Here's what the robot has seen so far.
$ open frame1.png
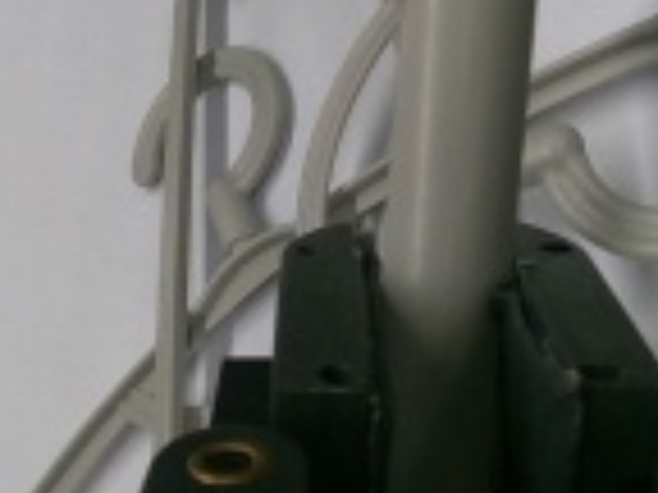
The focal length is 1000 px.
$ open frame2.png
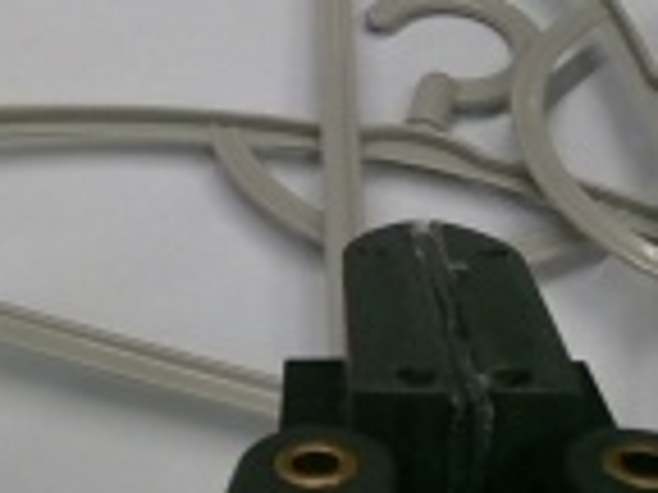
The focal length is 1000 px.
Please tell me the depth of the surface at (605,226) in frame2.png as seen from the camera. 0.271 meters
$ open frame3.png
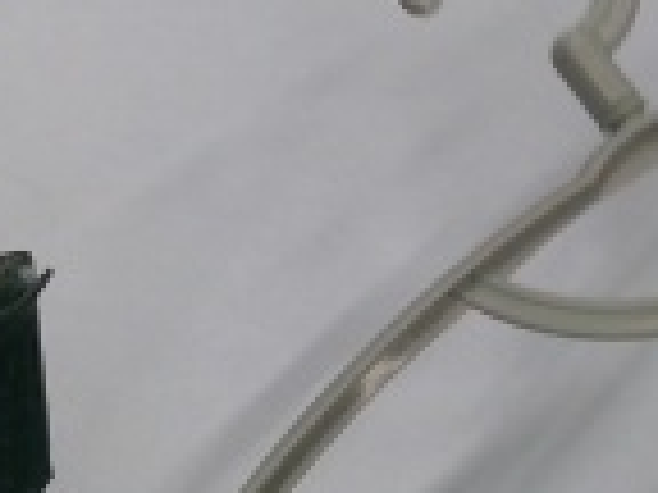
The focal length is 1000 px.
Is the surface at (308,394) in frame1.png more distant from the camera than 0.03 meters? yep
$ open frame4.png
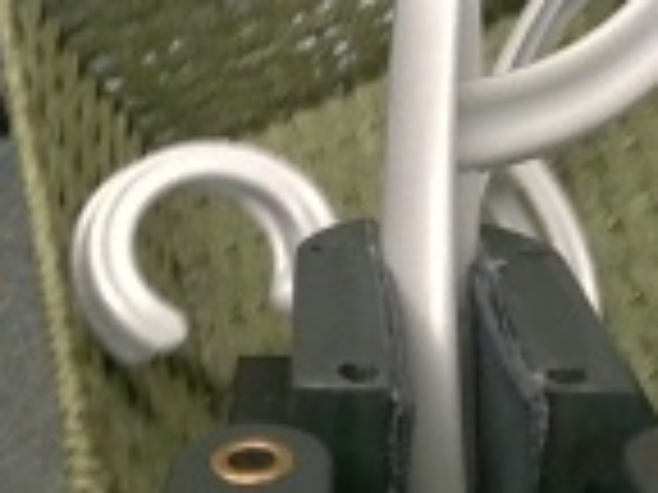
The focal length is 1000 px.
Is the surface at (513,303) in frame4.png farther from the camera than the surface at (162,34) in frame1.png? nope
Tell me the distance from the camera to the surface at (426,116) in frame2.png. 0.299 meters
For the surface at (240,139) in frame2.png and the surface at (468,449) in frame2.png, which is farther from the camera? the surface at (240,139) in frame2.png
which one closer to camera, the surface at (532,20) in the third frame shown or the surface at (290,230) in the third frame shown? the surface at (290,230) in the third frame shown
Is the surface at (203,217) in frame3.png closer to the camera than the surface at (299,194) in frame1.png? nope
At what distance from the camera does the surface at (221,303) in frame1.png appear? 0.293 meters
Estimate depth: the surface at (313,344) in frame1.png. 0.085 meters
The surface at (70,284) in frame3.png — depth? 0.338 meters
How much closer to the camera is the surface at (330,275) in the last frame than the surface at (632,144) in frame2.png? 0.211 meters
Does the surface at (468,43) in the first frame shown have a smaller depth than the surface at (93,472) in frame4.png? yep
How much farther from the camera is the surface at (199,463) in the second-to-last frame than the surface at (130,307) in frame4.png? 0.056 meters
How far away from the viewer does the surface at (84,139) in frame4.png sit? 0.314 meters
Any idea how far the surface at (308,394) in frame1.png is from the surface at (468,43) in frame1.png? 0.037 meters
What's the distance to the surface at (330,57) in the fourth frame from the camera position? 0.376 meters
